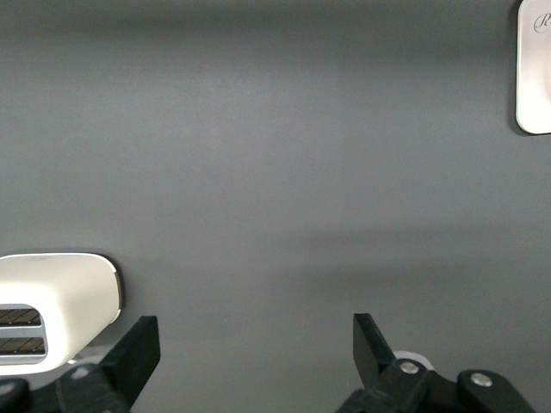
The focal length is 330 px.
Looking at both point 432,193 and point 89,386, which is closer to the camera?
point 89,386

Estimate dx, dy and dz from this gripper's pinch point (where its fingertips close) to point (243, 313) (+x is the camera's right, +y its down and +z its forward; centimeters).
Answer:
(-5.4, 12.7, 44.4)

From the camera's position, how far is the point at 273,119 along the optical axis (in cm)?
55.6

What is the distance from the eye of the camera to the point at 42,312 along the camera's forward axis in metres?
0.438

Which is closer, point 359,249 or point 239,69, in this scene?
point 239,69

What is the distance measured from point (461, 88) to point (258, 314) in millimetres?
521

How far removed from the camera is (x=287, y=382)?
628 mm

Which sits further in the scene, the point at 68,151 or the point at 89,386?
the point at 68,151

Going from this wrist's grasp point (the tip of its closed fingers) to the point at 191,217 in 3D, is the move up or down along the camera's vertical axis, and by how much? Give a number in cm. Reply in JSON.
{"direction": "up", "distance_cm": 5.0}

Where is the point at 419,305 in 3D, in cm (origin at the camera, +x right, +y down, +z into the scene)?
(25.6, 17.2, 60.0)

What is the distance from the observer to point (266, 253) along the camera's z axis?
1.937 ft

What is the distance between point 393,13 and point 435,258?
16.35 inches

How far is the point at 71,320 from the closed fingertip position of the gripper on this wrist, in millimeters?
414

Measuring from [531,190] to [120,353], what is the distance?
671mm

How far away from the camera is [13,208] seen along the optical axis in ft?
1.920

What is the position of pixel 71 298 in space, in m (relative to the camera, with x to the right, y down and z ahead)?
(-0.291, 0.125, 0.465)

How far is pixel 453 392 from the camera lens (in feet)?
0.326

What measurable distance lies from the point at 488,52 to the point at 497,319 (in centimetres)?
46.3

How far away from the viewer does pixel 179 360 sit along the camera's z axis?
62.5cm

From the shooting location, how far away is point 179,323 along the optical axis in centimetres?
61.4

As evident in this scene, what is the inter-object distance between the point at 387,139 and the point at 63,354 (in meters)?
0.584

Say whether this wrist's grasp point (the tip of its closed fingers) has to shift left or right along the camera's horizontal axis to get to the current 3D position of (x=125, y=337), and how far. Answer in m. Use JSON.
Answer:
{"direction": "left", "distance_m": 0.049}

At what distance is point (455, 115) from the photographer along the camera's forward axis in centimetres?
55.1

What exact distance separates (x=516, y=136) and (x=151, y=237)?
25.53 inches

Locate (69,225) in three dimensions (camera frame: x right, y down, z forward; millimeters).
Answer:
(-371, 28, 589)
